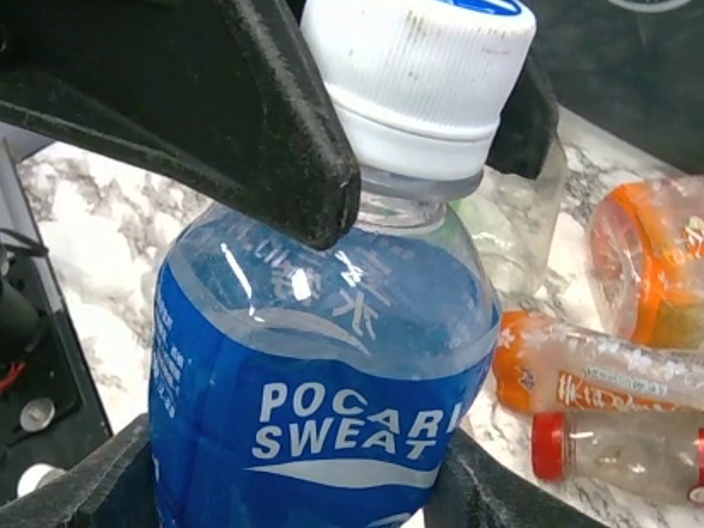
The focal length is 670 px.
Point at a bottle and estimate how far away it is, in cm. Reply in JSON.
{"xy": [316, 376], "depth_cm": 9.6}
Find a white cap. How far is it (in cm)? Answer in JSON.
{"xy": [419, 45], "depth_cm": 8.2}
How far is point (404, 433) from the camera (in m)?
0.106
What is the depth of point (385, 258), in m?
0.098
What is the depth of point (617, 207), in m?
0.417
